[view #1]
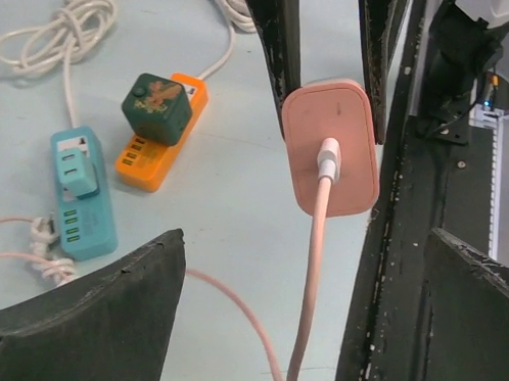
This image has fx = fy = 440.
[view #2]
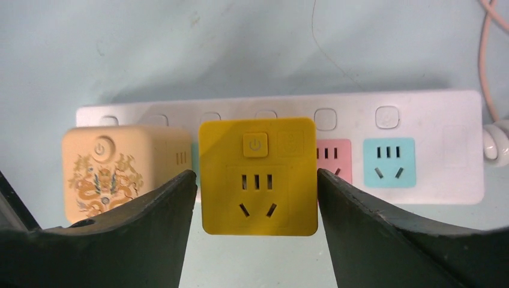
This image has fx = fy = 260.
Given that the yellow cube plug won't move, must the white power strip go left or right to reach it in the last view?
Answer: left
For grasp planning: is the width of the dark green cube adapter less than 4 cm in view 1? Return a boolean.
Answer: false
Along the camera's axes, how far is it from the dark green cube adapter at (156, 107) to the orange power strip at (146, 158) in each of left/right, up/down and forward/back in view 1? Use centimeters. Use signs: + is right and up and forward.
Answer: -2.4, -5.4, 3.8
